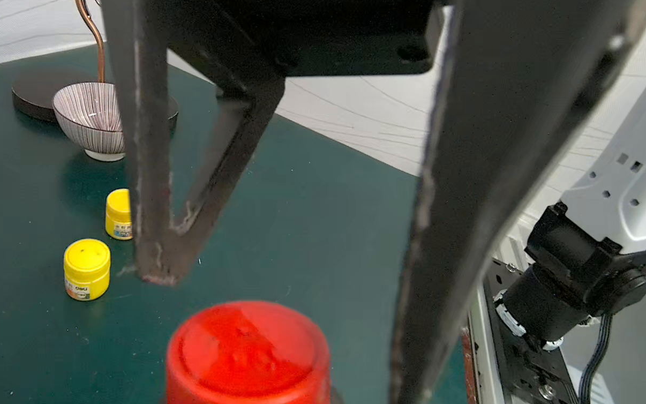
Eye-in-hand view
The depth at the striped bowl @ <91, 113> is 39.3 cm.
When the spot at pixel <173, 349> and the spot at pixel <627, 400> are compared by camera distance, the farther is the spot at pixel <627, 400>.
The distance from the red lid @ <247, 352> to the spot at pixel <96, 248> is 24.0 cm.
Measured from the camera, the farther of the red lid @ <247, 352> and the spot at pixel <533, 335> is the spot at pixel <533, 335>.
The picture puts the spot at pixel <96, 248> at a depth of 25.2 cm.
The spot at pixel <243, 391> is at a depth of 6.5 cm.
